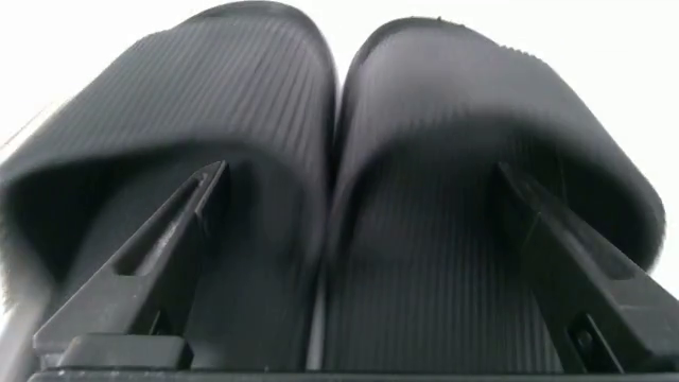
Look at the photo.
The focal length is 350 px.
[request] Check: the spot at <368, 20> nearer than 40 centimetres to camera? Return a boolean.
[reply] true
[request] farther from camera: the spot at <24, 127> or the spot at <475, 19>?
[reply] the spot at <24, 127>
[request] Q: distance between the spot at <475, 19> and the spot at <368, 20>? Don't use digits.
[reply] six centimetres
